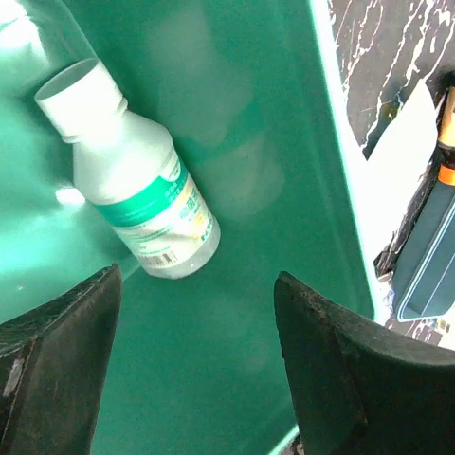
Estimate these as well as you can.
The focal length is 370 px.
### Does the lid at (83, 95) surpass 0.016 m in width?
yes

